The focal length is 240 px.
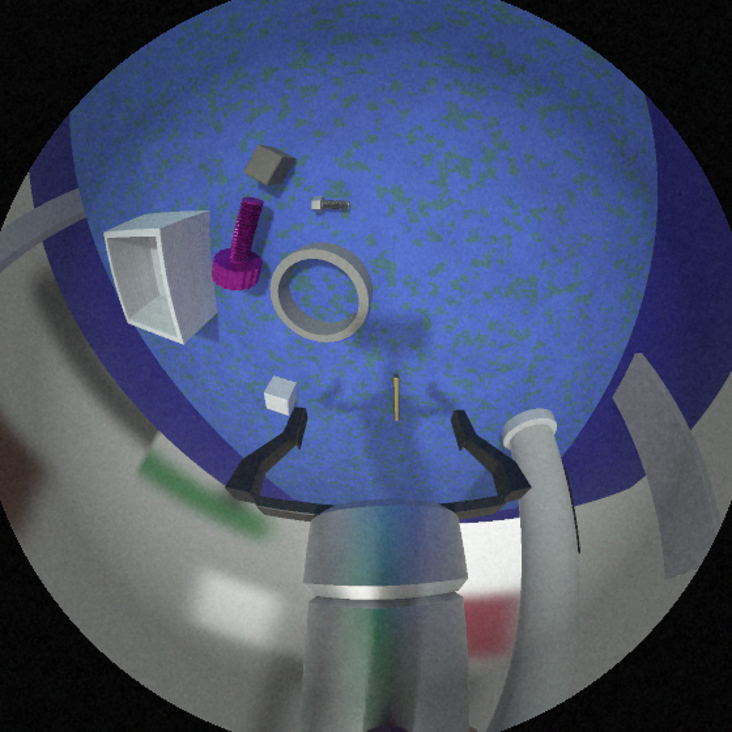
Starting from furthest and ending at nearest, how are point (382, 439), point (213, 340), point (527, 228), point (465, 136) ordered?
point (382, 439) → point (213, 340) → point (527, 228) → point (465, 136)

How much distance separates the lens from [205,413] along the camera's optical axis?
0.458 metres

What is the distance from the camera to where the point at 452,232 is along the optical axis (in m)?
0.166

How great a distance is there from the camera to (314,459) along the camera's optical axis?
48.3 centimetres

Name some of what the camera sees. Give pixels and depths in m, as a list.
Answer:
- bin (178, 271): 0.169 m
- block (269, 165): 0.126 m
- bolt (328, 204): 0.159 m

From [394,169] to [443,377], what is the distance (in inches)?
8.60

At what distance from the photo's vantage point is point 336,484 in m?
0.569

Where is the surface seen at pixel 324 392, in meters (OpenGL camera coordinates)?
(-0.056, -0.036, -0.325)

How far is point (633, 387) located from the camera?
851mm

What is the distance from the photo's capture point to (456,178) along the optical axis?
0.136 metres

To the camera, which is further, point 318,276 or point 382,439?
point 382,439

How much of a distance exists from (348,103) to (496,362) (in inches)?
11.24

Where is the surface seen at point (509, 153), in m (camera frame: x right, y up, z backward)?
(0.109, 0.161, -0.110)

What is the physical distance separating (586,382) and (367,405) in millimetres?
312

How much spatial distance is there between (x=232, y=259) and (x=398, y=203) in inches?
5.81

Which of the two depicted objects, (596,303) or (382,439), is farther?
(382,439)

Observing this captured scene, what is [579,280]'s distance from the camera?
6.25 inches

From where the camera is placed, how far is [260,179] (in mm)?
134
